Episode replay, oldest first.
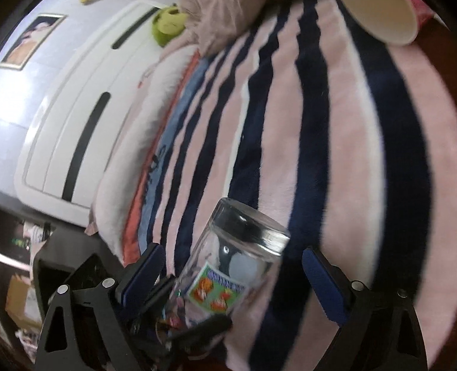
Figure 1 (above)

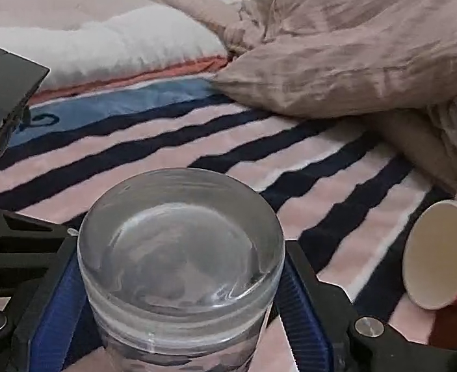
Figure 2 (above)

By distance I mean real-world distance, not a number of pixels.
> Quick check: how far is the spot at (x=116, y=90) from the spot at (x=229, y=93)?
~0.171 m
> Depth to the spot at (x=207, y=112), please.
~0.544 m
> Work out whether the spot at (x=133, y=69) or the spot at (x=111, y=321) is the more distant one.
the spot at (x=133, y=69)
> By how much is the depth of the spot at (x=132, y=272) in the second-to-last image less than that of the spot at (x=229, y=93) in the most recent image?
0.529 m
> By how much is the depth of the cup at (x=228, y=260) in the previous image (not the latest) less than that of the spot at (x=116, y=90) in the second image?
0.435 m
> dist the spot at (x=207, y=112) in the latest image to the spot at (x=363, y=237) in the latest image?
~0.286 m
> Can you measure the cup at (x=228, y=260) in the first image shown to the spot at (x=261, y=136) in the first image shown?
~0.116 m
